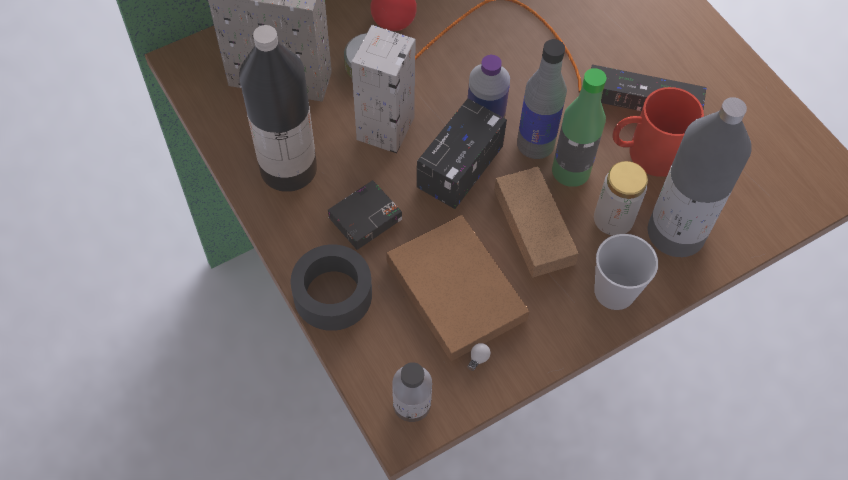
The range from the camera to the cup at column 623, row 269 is 1.50 m.
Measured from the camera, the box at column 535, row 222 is 1.52 m away.
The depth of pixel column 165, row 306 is 2.33 m.
